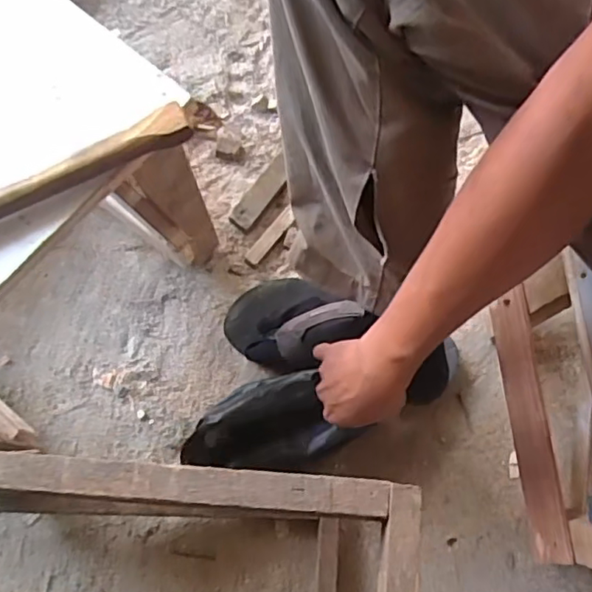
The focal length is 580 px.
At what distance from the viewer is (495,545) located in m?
0.65

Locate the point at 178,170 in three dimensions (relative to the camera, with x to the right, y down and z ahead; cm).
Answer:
(-10.7, -11.1, 55.6)

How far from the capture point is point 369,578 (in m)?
0.65

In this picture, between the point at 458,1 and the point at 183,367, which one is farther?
the point at 183,367

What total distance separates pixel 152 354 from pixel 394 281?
13.20 inches

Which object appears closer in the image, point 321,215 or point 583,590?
point 321,215

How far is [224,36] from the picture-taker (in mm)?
836

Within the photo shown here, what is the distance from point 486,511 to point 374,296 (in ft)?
1.04

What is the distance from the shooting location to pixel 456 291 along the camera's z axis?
1.310ft

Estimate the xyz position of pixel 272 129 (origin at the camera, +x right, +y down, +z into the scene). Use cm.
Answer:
(-3.0, -21.3, 79.9)

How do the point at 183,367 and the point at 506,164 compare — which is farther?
the point at 183,367

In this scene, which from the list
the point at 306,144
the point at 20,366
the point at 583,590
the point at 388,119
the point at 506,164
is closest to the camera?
the point at 506,164

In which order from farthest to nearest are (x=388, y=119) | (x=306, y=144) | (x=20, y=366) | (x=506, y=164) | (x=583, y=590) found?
(x=20, y=366)
(x=583, y=590)
(x=306, y=144)
(x=388, y=119)
(x=506, y=164)

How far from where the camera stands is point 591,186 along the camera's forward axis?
33.6 centimetres

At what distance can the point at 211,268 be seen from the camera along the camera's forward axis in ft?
2.46

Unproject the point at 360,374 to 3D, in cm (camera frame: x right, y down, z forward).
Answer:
(5.5, 6.9, 49.1)

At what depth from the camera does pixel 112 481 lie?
0.36 m

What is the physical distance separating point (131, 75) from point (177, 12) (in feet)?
1.28

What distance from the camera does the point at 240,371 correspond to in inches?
27.63

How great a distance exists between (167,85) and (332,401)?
0.30 metres

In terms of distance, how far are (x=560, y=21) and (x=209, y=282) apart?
1.606 ft

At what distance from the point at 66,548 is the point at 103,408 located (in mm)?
164

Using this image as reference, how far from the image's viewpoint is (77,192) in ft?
1.55
